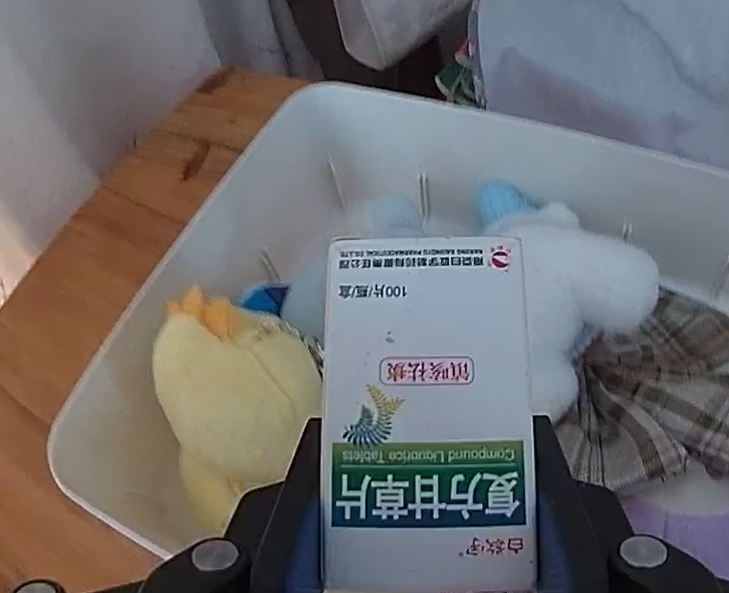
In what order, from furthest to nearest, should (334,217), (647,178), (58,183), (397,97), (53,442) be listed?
(58,183) → (334,217) → (397,97) → (647,178) → (53,442)

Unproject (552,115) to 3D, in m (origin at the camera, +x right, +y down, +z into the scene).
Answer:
(0.183, -0.179, 0.572)

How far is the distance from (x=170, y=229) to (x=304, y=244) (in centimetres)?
10.6

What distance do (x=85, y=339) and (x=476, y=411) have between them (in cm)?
32.7

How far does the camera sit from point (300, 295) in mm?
284

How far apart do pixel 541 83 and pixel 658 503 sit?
1.524ft

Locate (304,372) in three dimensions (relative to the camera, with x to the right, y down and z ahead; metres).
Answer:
(-0.021, 0.027, 0.220)

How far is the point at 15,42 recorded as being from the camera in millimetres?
375

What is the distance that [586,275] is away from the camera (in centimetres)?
20.7

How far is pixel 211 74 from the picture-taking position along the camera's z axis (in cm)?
50.6

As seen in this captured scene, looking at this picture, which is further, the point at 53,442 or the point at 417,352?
the point at 53,442

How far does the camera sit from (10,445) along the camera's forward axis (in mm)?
330

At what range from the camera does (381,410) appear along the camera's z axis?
0.10m

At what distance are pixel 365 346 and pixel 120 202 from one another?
1.233 feet

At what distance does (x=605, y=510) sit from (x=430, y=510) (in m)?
0.03

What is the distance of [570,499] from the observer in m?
0.09

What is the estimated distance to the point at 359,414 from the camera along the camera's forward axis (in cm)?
10.6

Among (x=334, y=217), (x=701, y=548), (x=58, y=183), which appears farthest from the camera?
(x=58, y=183)

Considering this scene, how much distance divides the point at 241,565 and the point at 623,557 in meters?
0.05

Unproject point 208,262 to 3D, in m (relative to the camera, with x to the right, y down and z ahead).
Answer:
(-0.076, -0.016, 0.294)

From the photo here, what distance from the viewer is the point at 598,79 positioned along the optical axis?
546 millimetres

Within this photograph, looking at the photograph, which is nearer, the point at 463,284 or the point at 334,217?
the point at 463,284

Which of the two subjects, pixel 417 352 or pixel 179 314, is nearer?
pixel 417 352
